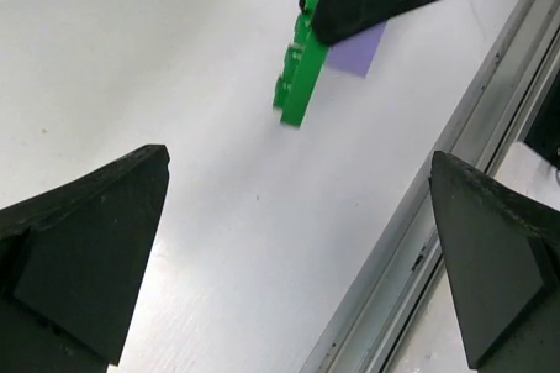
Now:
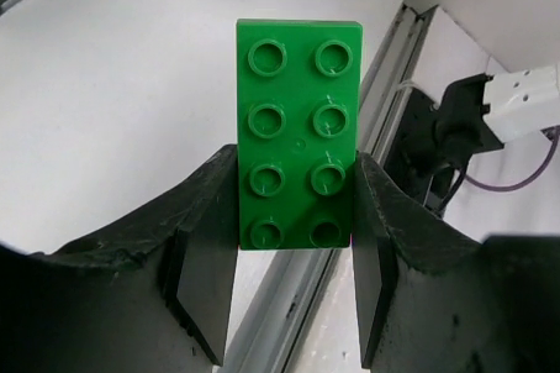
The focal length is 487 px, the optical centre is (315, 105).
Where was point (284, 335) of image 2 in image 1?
[406, 291]
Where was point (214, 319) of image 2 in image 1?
on the gripper
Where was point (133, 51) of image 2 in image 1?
out of view
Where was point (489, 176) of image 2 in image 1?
out of view
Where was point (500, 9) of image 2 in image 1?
out of view
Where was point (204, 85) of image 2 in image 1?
hidden
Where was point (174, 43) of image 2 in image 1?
out of view
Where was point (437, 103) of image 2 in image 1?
out of view
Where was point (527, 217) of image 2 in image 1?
out of view
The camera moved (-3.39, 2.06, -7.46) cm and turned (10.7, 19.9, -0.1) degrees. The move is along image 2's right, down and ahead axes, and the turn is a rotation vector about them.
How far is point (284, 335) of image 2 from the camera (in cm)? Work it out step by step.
In image 1: (406, 291)
Lens distortion: small
Corrected for the turn = (406, 291) rotated by (-10.7, -19.9, 0.1) degrees = (235, 404)
Shift in y = 404 − 335 = 69 px
Pixels from centre = 404 − 105 = 299 px
Depth = (focal length × move down − pixels from centre × move ahead) ÷ shift = (487 × 2.06 − 299 × (-7.46)) ÷ 69 = (1003.22 − (-2230.54)) ÷ 69 = 3233.76 ÷ 69 = 46.9 cm
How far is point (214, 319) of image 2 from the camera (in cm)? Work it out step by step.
In image 1: it moves with the camera, so can't triangulate
Depth ≈ 10.4 cm
